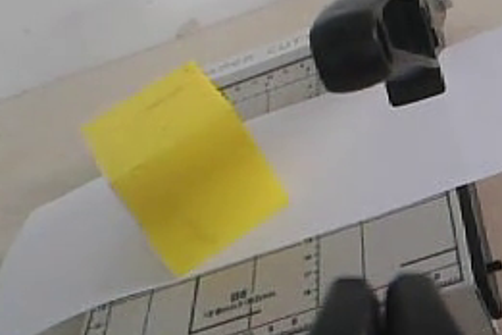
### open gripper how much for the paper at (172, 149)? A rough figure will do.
6 cm

